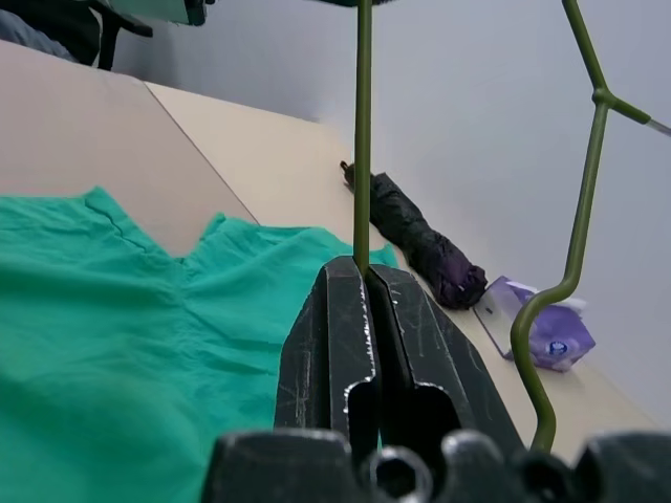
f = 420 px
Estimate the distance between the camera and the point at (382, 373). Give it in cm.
roughly 6.6 cm
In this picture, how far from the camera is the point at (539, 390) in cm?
roughly 11.6 cm
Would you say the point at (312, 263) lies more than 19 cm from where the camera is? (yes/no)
yes
